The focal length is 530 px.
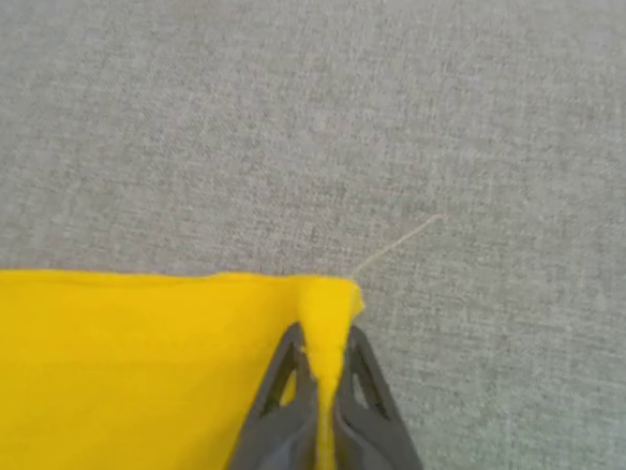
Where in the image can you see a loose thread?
(395,245)

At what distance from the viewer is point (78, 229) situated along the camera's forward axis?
11.9 cm

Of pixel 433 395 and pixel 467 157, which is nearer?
pixel 433 395

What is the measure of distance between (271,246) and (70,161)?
0.055 meters

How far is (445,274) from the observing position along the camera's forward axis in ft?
0.361

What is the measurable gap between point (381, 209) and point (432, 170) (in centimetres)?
1.5

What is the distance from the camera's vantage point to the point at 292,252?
0.370 ft

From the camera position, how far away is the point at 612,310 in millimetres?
104

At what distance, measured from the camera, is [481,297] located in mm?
107

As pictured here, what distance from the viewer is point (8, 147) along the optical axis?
0.429ft

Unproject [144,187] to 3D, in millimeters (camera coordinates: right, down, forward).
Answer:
(-39, -11, 124)

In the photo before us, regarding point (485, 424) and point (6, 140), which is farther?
point (6, 140)

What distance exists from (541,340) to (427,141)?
2.01 inches

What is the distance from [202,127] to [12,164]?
0.154 ft

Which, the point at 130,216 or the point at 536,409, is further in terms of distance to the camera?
the point at 130,216

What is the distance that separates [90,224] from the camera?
11.9 centimetres

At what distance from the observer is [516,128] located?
12.5cm

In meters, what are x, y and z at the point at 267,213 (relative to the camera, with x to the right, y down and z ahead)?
(-0.010, -0.005, 0.118)
